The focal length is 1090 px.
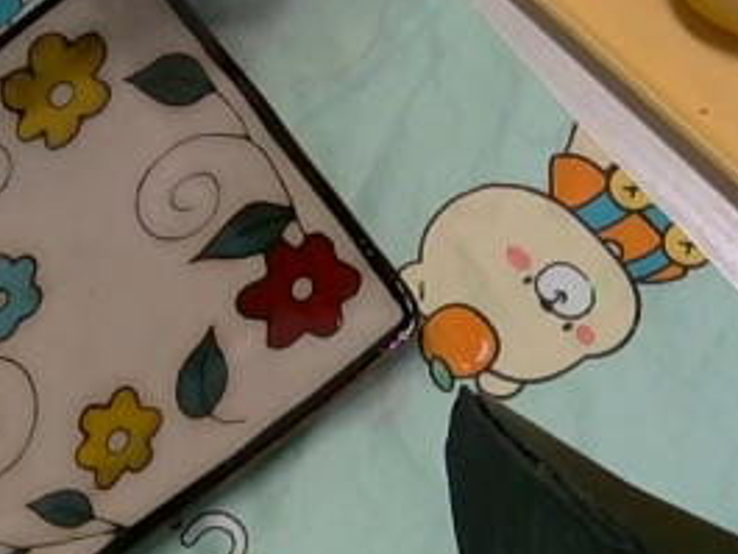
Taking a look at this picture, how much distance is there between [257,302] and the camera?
36.7 centimetres

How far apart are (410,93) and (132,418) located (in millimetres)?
149

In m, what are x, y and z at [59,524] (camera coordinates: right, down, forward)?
(-0.104, 0.084, 0.356)

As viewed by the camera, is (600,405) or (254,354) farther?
(254,354)

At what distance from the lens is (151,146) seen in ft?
1.32

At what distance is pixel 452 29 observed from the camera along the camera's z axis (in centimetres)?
39.3

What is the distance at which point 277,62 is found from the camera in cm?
40.9

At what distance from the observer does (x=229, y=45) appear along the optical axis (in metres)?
0.42

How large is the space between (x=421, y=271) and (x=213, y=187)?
0.266ft

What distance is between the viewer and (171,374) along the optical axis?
0.37m

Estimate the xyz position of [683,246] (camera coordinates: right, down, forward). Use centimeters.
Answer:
(9.3, -0.9, 34.5)

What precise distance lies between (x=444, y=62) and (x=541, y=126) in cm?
4.4

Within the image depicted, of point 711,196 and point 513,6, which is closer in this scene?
point 711,196

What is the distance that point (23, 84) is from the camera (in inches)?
16.83

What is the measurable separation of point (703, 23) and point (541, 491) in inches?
11.06

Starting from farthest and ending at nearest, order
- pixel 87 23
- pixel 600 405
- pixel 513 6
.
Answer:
pixel 87 23, pixel 513 6, pixel 600 405

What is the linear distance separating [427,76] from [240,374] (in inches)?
4.85

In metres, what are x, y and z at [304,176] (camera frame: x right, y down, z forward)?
(-0.023, -0.034, 0.372)

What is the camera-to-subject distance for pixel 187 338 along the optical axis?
1.217ft

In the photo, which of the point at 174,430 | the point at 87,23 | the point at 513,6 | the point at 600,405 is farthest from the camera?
the point at 87,23

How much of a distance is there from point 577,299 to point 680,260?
0.03 m

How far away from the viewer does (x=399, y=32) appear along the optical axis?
1.310ft
